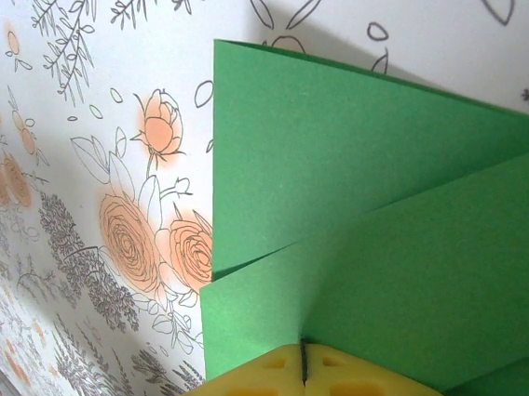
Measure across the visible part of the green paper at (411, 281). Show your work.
True span ≈ 3.7 cm
Edges: (384, 208), (451, 386)
Apparent span = √((451 − 384)² + (386 − 208)²) = 190 px
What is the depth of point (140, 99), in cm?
10.0
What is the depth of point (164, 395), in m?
0.164
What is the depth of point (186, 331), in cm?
13.0
